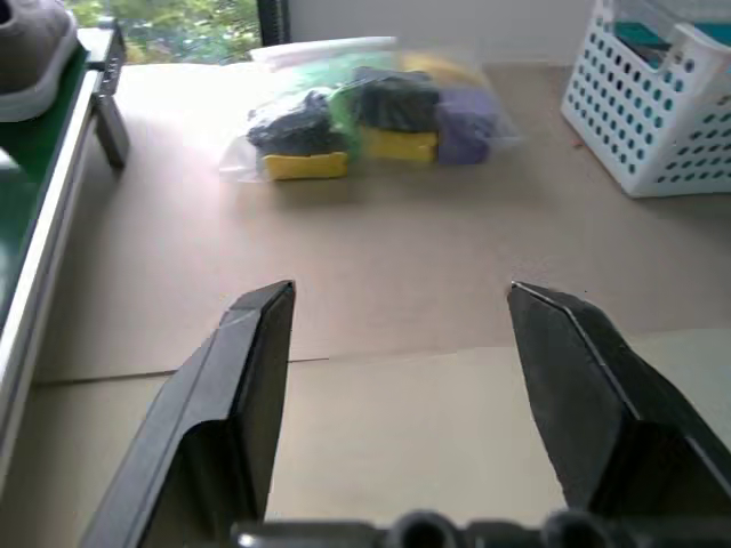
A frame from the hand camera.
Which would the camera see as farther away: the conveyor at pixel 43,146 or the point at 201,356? conveyor at pixel 43,146
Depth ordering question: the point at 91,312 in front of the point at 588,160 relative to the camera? yes
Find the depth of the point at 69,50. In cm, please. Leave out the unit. 34.5
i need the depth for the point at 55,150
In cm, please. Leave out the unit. 27.5
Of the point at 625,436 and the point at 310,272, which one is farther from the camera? point at 310,272
